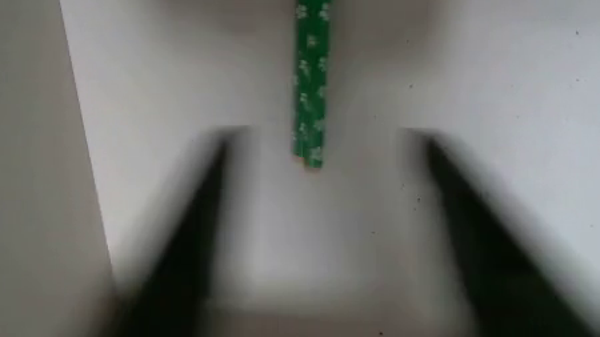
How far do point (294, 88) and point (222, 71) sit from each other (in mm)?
28

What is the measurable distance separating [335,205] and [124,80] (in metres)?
0.10

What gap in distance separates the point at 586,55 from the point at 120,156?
0.609 feet

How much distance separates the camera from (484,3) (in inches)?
5.71

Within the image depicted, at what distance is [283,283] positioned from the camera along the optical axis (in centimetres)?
21.9

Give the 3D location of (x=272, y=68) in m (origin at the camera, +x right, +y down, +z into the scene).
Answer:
(-0.011, -0.038, 0.163)

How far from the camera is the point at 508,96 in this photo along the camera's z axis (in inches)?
6.30

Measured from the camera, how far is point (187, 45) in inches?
6.34

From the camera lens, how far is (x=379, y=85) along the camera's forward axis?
0.533ft

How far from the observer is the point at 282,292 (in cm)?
22.2

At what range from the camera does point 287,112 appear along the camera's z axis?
17.2cm

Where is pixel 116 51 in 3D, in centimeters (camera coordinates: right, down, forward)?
(-7.0, -4.5, 16.3)

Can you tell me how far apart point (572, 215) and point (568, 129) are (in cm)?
4.1

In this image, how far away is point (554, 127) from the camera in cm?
16.5

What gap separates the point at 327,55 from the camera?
0.15 meters

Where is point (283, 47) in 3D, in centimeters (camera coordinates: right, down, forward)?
(-0.7, -4.5, 15.9)

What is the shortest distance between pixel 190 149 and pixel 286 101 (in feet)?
0.15

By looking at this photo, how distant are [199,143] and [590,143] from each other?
0.15 m
